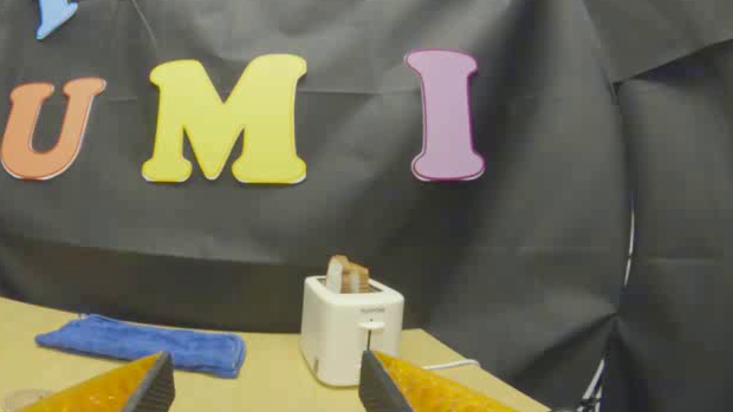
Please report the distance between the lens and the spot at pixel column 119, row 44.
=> 66.8 cm
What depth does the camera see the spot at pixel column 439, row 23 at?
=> 72.7 cm
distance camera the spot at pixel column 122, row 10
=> 66.7 cm
